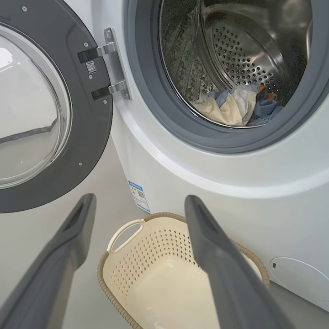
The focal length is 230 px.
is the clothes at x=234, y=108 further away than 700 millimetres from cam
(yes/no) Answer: no
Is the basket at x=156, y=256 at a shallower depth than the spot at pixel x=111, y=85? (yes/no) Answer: no
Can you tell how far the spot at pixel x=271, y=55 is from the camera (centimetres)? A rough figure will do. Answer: ~55 centimetres
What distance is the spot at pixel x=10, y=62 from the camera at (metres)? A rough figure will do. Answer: ~0.33 metres
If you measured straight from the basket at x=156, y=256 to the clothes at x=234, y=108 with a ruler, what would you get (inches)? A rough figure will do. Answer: ~15 inches
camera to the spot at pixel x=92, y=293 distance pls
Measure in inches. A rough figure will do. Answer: ~20 inches
